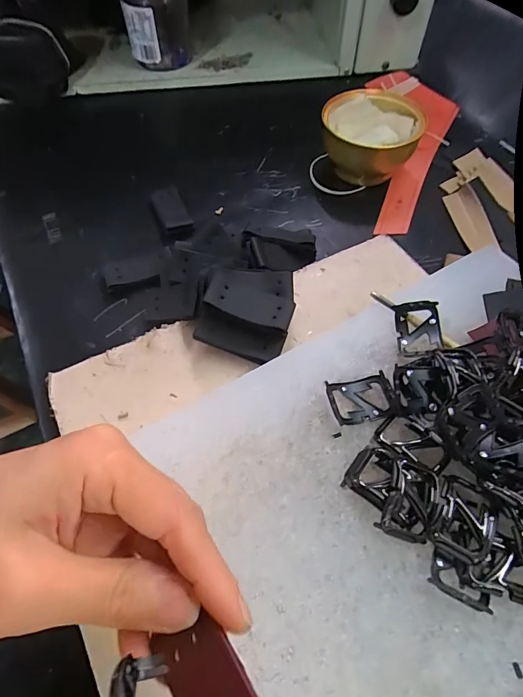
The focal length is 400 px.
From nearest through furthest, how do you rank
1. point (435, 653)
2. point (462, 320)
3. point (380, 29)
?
point (435, 653)
point (462, 320)
point (380, 29)

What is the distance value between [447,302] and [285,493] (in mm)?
179

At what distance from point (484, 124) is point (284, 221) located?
0.286 meters

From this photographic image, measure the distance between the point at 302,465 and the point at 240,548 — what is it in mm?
53

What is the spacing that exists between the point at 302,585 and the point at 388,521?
5.2 centimetres

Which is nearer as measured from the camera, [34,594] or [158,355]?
[34,594]

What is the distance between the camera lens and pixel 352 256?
13.42 inches

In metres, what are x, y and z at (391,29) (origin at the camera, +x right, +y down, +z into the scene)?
(0.166, -0.408, 0.510)

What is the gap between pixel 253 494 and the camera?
21.5 centimetres

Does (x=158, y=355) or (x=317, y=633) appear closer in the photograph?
(x=317, y=633)

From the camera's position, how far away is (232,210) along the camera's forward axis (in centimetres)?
40.3

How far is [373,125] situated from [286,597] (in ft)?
1.442

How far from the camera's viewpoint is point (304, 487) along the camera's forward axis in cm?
21.7

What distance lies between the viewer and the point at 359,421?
234mm

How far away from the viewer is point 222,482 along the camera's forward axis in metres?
0.218

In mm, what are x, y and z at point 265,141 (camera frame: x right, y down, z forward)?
(5, -244, 469)

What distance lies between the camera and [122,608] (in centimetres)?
13.0

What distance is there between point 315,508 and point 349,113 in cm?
40.1

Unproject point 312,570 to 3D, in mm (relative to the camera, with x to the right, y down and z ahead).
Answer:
(25, 109, 196)

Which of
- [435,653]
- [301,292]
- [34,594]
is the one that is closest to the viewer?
[34,594]

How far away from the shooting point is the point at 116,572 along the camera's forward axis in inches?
5.22

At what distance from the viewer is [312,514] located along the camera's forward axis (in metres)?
0.210

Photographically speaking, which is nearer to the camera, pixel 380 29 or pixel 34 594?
pixel 34 594
